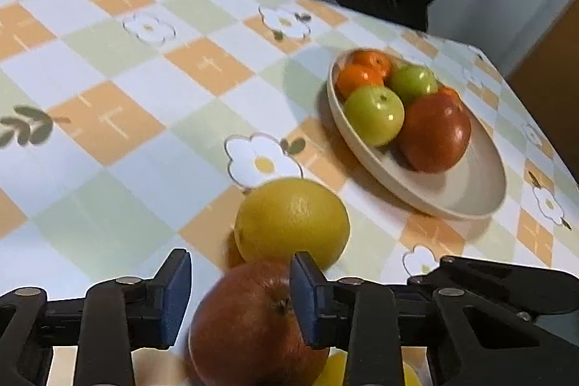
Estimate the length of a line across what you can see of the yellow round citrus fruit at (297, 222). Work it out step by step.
Physical span ≈ 5.9 cm
Edge pixels: (237, 215), (349, 229)
Span in the image = sqrt((349 - 237)^2 + (229 - 215)^2) = 113 px
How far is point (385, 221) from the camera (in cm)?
31.3
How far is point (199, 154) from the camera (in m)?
0.286
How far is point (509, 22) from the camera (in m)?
1.276
